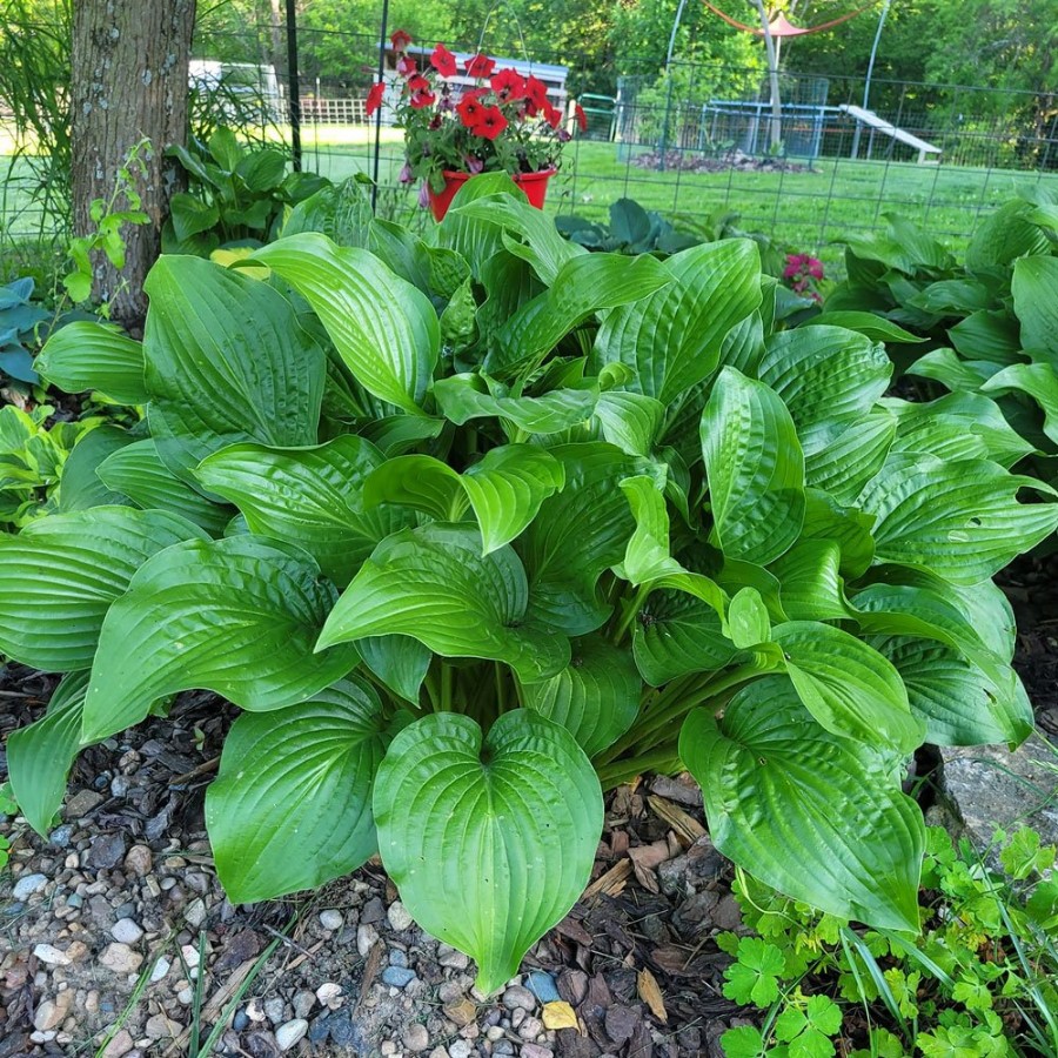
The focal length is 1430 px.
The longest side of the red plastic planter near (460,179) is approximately 0.26 m.
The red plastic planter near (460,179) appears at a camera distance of 2.78 m.
